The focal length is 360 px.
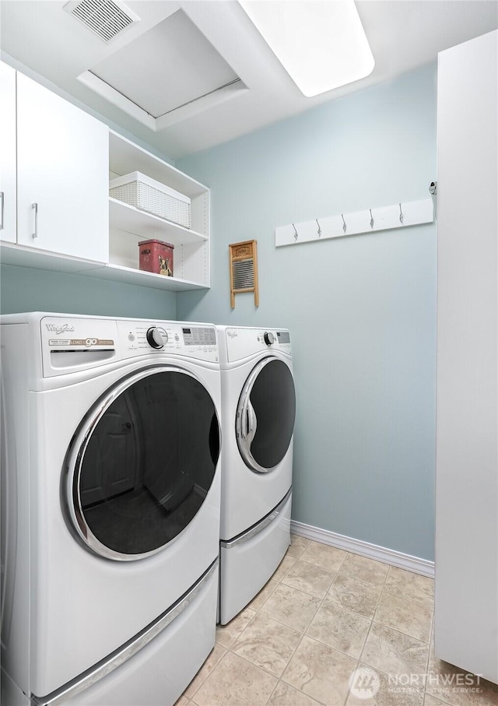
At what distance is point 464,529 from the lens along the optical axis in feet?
3.91

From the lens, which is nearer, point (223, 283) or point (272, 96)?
point (272, 96)

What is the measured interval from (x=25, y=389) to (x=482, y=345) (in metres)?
1.31

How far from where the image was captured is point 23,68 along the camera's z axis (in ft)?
5.84

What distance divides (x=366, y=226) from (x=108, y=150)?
4.54 ft

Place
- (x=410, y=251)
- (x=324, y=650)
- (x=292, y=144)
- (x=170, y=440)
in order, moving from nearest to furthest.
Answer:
(x=170, y=440)
(x=324, y=650)
(x=410, y=251)
(x=292, y=144)

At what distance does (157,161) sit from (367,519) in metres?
2.38

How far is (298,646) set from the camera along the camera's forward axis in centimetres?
143

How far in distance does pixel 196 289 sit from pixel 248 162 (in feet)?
3.01

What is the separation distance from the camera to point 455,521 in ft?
3.96

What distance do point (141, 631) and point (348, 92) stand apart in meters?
2.62

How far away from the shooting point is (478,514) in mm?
1166

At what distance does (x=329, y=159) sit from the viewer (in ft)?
6.97

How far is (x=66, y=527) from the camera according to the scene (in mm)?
887

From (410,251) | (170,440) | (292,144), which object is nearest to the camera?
(170,440)

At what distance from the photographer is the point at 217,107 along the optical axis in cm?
212

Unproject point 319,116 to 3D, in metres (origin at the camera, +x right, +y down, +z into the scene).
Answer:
(0.42, -1.40, 2.15)

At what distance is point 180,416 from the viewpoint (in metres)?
1.18

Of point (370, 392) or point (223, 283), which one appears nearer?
point (370, 392)

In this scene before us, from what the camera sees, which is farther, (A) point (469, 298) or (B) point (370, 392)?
(B) point (370, 392)

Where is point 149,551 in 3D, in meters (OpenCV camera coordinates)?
(-0.30, 0.59, 1.08)

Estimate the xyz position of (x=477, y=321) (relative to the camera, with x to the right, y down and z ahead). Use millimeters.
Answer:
(729, -102, 1162)

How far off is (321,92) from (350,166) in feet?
1.32
